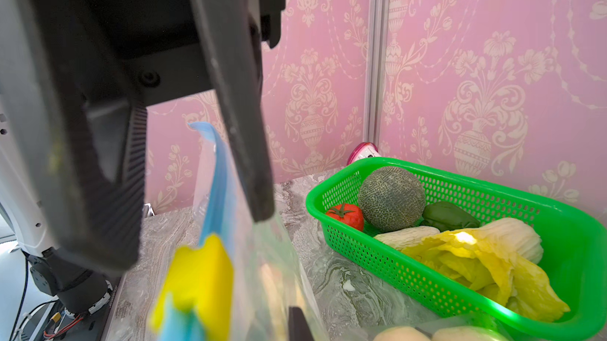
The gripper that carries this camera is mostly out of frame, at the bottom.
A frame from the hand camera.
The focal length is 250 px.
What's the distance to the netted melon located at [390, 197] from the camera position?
442 mm
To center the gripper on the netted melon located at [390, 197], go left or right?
right
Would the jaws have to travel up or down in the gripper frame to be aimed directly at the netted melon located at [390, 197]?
down
